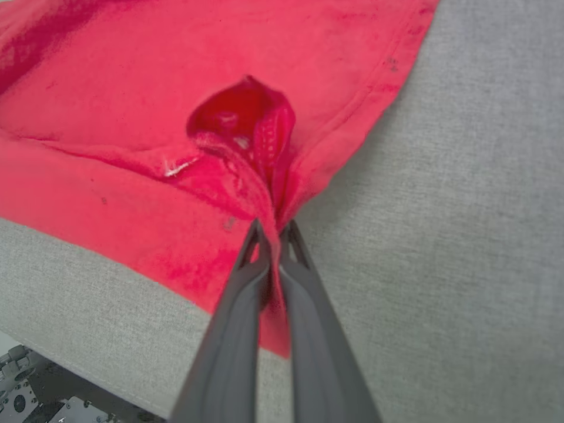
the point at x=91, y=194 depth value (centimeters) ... 18
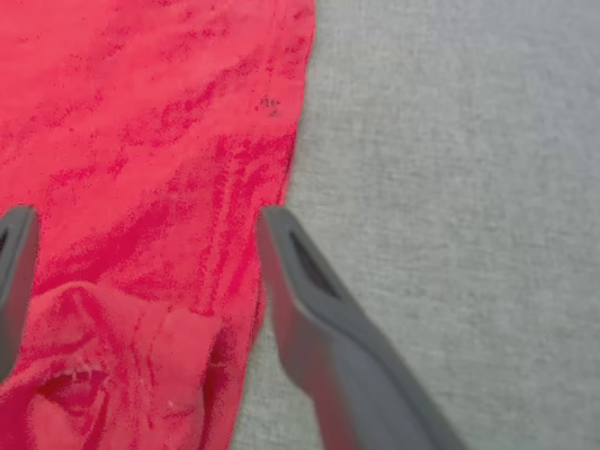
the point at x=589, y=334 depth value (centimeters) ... 18
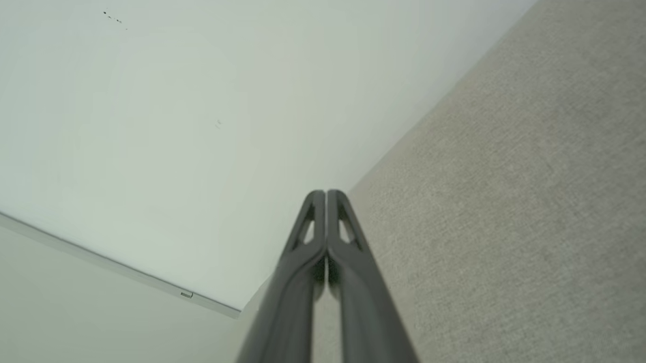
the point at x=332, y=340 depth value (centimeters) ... 34
